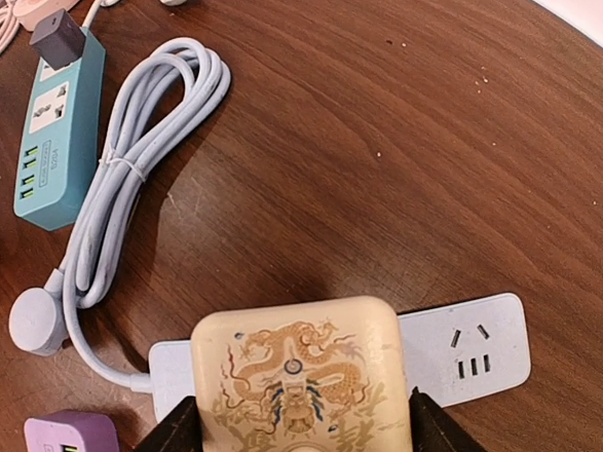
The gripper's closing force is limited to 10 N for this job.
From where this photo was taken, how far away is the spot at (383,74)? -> 8.1 inches
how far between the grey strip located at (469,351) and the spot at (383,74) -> 6.7 inches
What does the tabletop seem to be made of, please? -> Dark brown wood or wood-look laminate
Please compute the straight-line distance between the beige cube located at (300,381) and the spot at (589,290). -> 7.5 inches
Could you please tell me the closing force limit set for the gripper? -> The gripper's closing force is limited to 10 N.
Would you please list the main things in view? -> Two power strips, a coiled cord, a dragon-decorated block, a pinkish-purple cube, a wood-look table
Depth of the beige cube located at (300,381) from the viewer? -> 3.1 inches
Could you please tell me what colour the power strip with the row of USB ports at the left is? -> It is light blue, close to teal.
